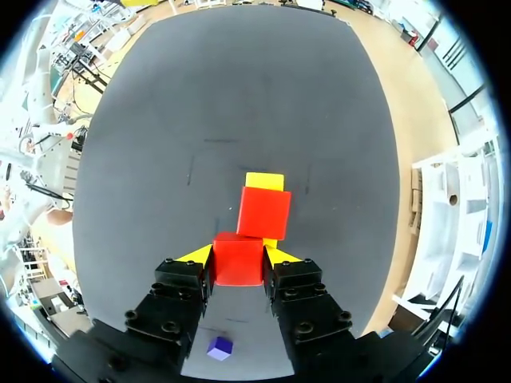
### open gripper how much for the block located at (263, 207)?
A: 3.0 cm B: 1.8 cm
A

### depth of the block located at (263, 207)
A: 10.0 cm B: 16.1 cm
A

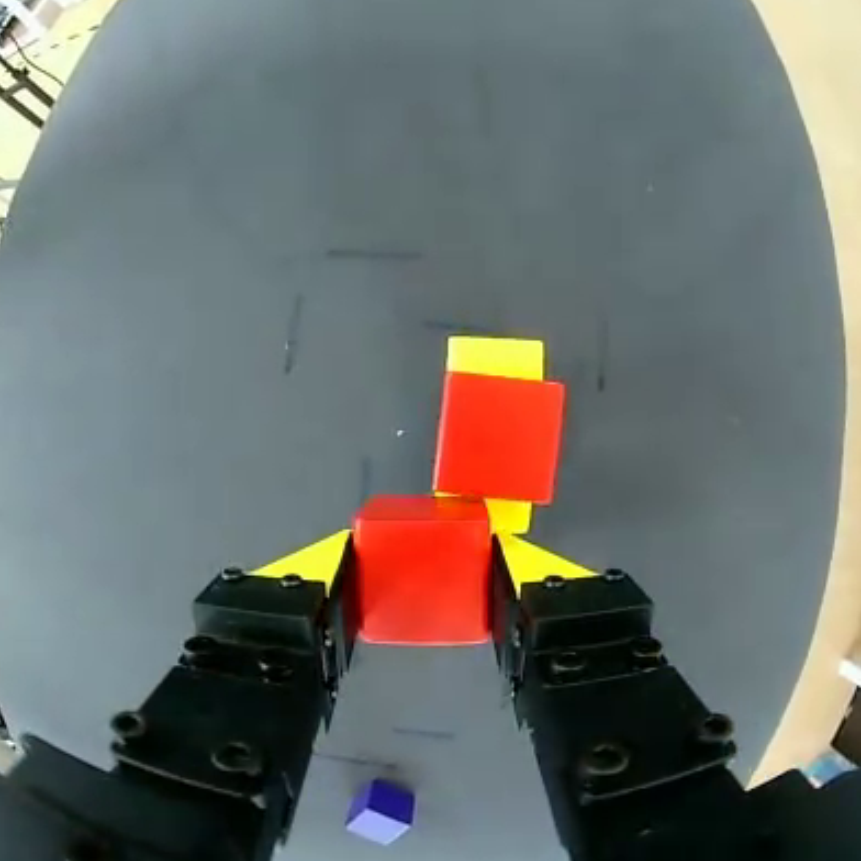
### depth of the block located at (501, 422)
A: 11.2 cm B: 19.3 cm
A

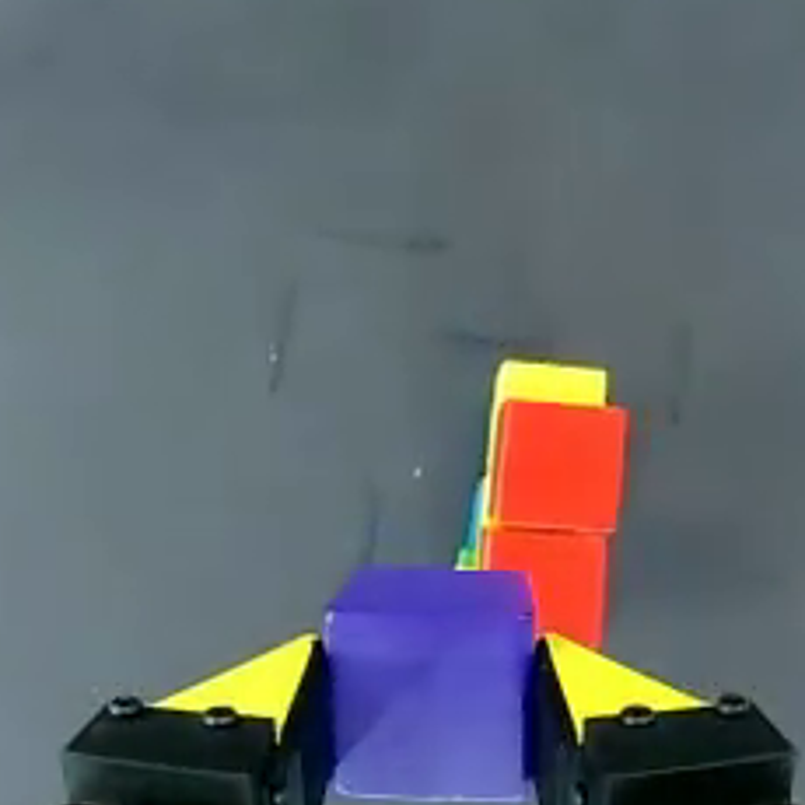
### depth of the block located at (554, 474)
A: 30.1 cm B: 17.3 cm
B

